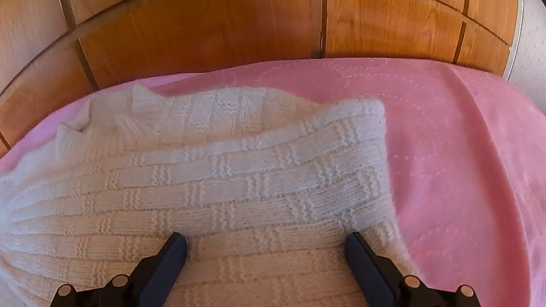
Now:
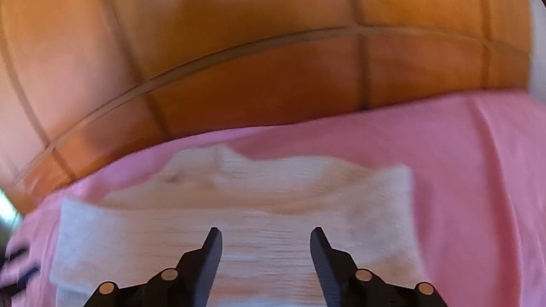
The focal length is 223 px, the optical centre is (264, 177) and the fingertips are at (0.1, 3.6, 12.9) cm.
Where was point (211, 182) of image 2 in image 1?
[116, 126]
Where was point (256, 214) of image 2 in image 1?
[164, 161]
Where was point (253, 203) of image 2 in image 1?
[162, 146]
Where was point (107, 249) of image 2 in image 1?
[24, 223]
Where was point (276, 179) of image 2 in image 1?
[193, 116]
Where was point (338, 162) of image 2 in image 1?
[281, 96]
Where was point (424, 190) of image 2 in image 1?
[397, 137]
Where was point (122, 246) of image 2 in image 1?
[39, 218]
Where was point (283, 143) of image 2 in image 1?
[215, 82]
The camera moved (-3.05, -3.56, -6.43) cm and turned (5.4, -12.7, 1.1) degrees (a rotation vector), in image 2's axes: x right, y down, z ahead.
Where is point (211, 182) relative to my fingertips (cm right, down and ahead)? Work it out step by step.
Match in image 1: (116, 126)
Lens distortion: too large to triangulate
Depth ≈ 28.1 cm
Right of the camera ≈ -6.9 cm
Down from the camera ≈ 0.6 cm
Offset = (right, down, depth) - fingertips = (-6.9, 0.6, 28.1) - (0.1, 3.6, 12.9) = (-7.0, -3.0, 15.2) cm
Is that point where the fingertips would close? no
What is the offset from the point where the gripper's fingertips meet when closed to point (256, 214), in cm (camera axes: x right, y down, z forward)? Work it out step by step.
Match in image 1: (164, 161)
Lens distortion: too large to triangulate
Depth ≈ 22.4 cm
Right of the camera = (x - centre x) * depth / focal length = (256 - 264) * 22.4 / 223 = -0.8 cm
Down from the camera = (y - centre y) * depth / focal length = (214 - 177) * 22.4 / 223 = 3.7 cm
Offset = (right, down, depth) - fingertips = (-0.8, 3.7, 22.4) - (0.1, 3.6, 12.9) = (-0.9, 0.1, 9.5) cm
Is that point where the fingertips would close? no
